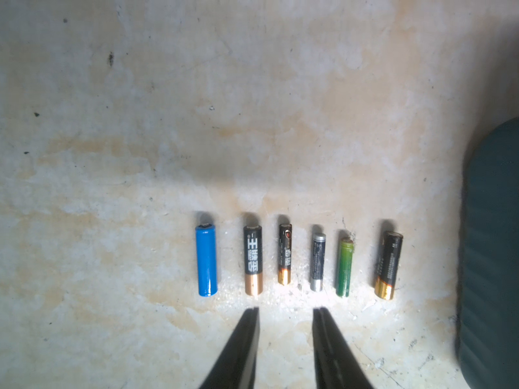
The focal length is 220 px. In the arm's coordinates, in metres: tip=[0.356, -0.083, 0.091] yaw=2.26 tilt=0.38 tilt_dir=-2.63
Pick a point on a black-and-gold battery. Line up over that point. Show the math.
Black-and-gold battery: pixel (285, 231)
Going straight down, the gripper lands at: (286, 257)
Offset right in the image: about 0.000 m
Offset up in the image: about 0.018 m
Image right, in the arm's axes = (cos(yaw), sin(yaw)) = (cos(2.26), sin(2.26)) = (-0.636, 0.772)
Image up, in the arm's axes = (-sin(yaw), cos(yaw)) = (-0.772, -0.636)
Move = offset right * image right + offset up * image up = 0.000 * (-0.636, 0.772) + 0.018 * (-0.772, -0.636) = (-0.014, -0.011) m
Target = tip + move = (0.356, -0.083) + (-0.014, -0.011) = (0.342, -0.094) m
Distance to move = sqrt((-0.014)^2 + (-0.011)^2) = 0.018 m
Lined up to begin with (within 0.02 m)? 0.018 < 0.02, so yes
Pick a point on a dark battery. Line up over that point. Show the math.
Dark battery: pixel (317, 237)
Going straight down, the gripper lands at: (286, 257)
Offset right in the image: about 0.024 m
Offset up in the image: about 0.013 m
Image right, in the arm's axes = (cos(yaw), sin(yaw)) = (cos(2.26), sin(2.26)) = (-0.636, 0.772)
Image up, in the arm's axes = (-sin(yaw), cos(yaw)) = (-0.772, -0.636)
Move = offset right * image right + offset up * image up = 0.024 * (-0.636, 0.772) + 0.013 * (-0.772, -0.636) = (-0.025, 0.010) m
Target = tip + move = (0.356, -0.083) + (-0.025, 0.010) = (0.331, -0.073) m
Distance to move = sqrt((-0.025)^2 + 0.010^2) = 0.027 m
Lined up to begin with (within 0.02 m)? 0.027 >= 0.02, so no
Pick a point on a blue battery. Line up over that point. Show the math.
Blue battery: pixel (205, 230)
Going straight down, the gripper lands at: (286, 257)
Offset right in the image: about -0.057 m
Offset up in the image: about 0.021 m
Image right, in the arm's axes = (cos(yaw), sin(yaw)) = (cos(2.26), sin(2.26)) = (-0.636, 0.772)
Image up, in the arm's axes = (-sin(yaw), cos(yaw)) = (-0.772, -0.636)
Move = offset right * image right + offset up * image up = -0.057 * (-0.636, 0.772) + 0.021 * (-0.772, -0.636) = (0.020, -0.057) m
Target = tip + move = (0.356, -0.083) + (0.020, -0.057) = (0.376, -0.140) m
Distance to move = sqrt(0.020^2 + (-0.057)^2) = 0.060 m
Lined up to begin with (within 0.02 m)? 0.060 >= 0.02, so no
